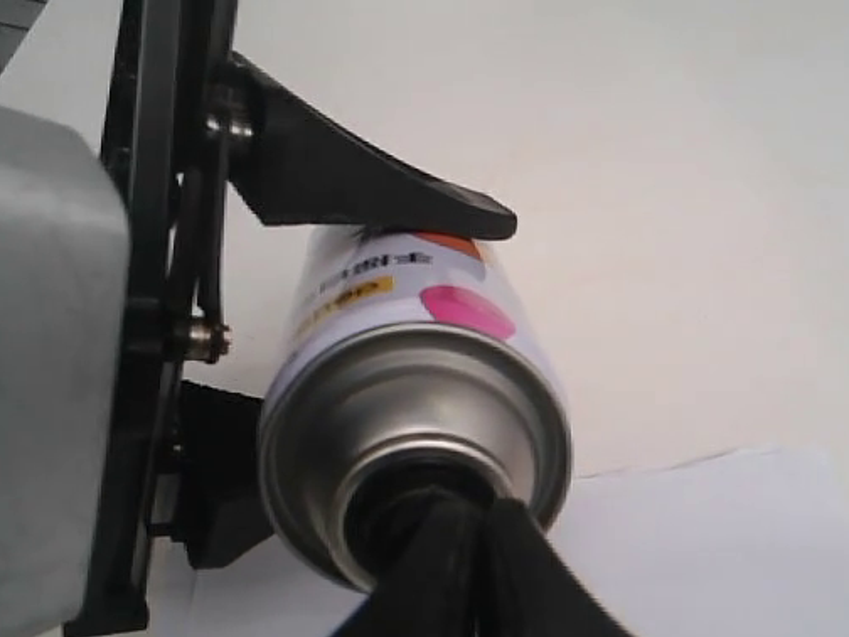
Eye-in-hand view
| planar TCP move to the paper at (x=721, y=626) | 7.7 cm to the right, then 8.6 cm down |
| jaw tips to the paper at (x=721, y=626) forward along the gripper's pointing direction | 10.7 cm |
